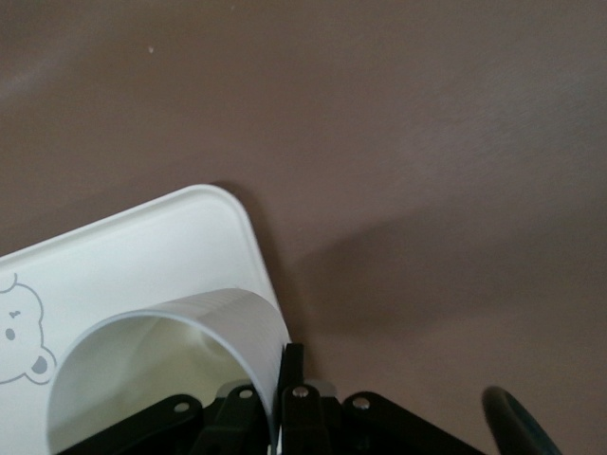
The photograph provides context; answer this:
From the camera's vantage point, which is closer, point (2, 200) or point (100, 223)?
point (100, 223)

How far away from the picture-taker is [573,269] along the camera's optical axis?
223 mm

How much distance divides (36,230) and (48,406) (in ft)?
0.675

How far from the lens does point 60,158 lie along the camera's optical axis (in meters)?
0.272

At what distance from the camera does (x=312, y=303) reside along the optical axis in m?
0.251

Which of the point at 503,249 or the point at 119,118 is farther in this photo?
the point at 119,118

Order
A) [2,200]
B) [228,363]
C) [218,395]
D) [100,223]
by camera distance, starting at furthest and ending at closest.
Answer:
[2,200], [100,223], [228,363], [218,395]

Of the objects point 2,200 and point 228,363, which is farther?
point 2,200

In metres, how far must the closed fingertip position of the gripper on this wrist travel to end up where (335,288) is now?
0.091

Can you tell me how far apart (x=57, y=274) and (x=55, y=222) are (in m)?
0.040

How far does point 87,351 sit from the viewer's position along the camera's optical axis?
135 mm

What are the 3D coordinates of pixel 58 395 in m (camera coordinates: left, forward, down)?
(0.086, 0.126, 0.058)

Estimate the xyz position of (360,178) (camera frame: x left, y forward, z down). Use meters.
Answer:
(-0.036, 0.240, -0.033)

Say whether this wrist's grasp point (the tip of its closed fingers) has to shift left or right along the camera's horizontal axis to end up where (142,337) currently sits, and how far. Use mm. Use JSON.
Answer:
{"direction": "left", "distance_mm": 63}

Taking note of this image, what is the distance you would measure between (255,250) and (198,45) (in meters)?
0.146

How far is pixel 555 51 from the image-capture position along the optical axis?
0.712 ft

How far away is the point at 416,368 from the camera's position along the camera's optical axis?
0.243 metres

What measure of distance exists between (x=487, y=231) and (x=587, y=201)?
2.35 inches

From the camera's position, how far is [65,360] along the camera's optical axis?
126mm

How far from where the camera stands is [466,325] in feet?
0.774

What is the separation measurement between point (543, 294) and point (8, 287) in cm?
38.5

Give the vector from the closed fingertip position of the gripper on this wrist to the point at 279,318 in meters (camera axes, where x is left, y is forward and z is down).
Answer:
(0.003, 0.029, -0.013)

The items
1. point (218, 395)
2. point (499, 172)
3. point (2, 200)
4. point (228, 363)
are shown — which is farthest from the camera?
point (2, 200)

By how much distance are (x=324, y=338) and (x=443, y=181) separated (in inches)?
5.13

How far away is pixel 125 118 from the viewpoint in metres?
0.262

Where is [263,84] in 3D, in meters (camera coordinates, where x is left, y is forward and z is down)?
(0.029, 0.245, -0.097)

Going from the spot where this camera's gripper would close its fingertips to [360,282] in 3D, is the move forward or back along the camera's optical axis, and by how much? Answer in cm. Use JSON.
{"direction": "forward", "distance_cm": 8.1}
